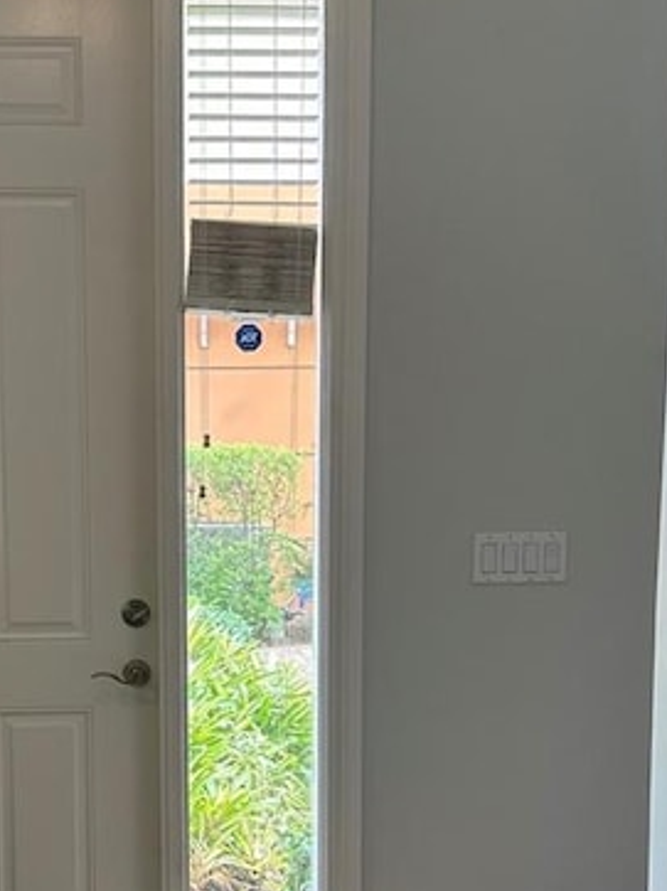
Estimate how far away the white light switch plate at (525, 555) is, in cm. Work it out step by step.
Edge pixels: (472, 559), (567, 557)
Actual size ~ 20.3 cm
Size in the image = sqrt((567 - 472)**2 + (559 - 557)**2) = 95 px
Focal length ~ 1440 px
Depth = focal length * actual size / size in the image = 1440 * 20.3 / 95 = 307.7 cm
